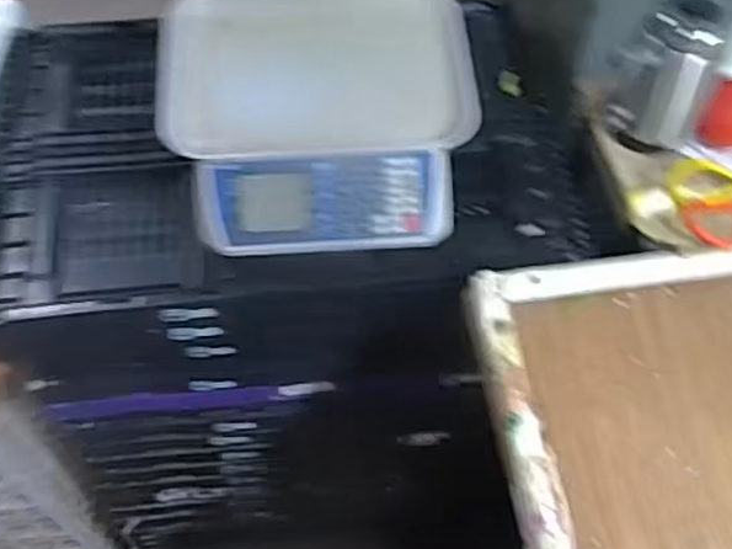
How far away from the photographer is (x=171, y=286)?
784 mm

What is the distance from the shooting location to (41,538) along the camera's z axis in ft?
4.046

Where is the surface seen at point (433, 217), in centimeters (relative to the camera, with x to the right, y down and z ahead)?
(6.5, -5.5, 77.9)

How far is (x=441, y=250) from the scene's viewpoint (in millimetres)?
791

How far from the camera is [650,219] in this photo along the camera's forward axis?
2.503 ft

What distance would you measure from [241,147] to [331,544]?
2.560 feet

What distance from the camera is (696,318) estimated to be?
2.401 ft

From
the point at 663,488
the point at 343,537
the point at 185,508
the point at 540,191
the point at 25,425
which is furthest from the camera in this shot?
the point at 343,537

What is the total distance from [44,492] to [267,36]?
2.229 feet

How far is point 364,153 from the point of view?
30.04 inches

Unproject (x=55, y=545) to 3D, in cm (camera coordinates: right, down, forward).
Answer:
(-46.7, 41.0, 124.6)

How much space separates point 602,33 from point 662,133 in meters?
0.477

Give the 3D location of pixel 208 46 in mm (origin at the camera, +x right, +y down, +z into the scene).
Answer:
(-151, -219, 790)

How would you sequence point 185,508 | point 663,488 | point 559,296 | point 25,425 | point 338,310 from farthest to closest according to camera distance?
point 185,508, point 25,425, point 338,310, point 559,296, point 663,488

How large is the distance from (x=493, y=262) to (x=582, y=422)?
196 millimetres

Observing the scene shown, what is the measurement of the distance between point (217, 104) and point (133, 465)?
501 mm

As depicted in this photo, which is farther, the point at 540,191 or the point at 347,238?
the point at 540,191

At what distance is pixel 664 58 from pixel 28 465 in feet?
2.932

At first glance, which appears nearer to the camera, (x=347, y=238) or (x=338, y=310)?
(x=347, y=238)

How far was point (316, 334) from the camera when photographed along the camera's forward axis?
3.060 ft

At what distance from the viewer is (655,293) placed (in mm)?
745

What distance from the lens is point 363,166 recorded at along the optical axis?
0.763 metres

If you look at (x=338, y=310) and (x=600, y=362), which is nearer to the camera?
(x=600, y=362)
